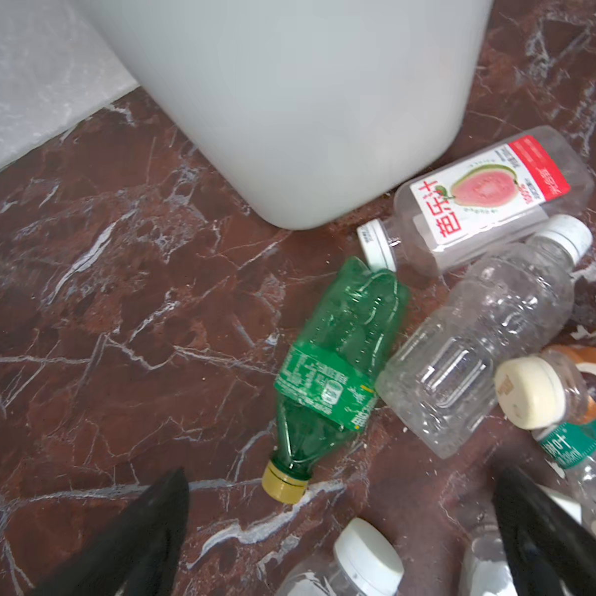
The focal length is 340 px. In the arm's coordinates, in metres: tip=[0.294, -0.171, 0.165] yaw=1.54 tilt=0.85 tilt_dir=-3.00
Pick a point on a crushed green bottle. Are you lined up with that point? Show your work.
Crushed green bottle: at (332, 350)
Spot straight below the gripper: (381, 455)
Gap right in the picture ~ -0.027 m
Gap up in the picture ~ 0.062 m
Picture right, in the arm's axes = (cos(yaw), sin(yaw)) = (cos(1.54), sin(1.54)) = (0.031, 1.000)
Picture up, in the arm's axes = (-sin(yaw), cos(yaw)) = (-1.000, 0.031)
Move = gap right * picture right + gap up * picture up = -0.027 * (0.031, 1.000) + 0.062 * (-1.000, 0.031) = (-0.063, -0.025) m
Goal = tip + move = (0.294, -0.171) + (-0.063, -0.025) = (0.231, -0.196) m
Distance to move = sqrt((-0.063)**2 + (-0.025)**2) = 0.068 m
Lined up (within 0.02 m)? 0.068 >= 0.02, so no
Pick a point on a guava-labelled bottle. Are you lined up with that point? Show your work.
Guava-labelled bottle: at (486, 196)
Spot straight below the gripper: (381, 455)
Gap right in the picture ~ 0.083 m
Gap up in the picture ~ 0.154 m
Picture right, in the arm's axes = (cos(yaw), sin(yaw)) = (cos(1.54), sin(1.54)) = (0.031, 1.000)
Picture up, in the arm's axes = (-sin(yaw), cos(yaw)) = (-1.000, 0.031)
Move = gap right * picture right + gap up * picture up = 0.083 * (0.031, 1.000) + 0.154 * (-1.000, 0.031) = (-0.151, 0.088) m
Goal = tip + move = (0.294, -0.171) + (-0.151, 0.088) = (0.143, -0.083) m
Distance to move = sqrt((-0.151)**2 + 0.088**2) = 0.175 m
Lined up (within 0.02 m)? 0.175 >= 0.02, so no
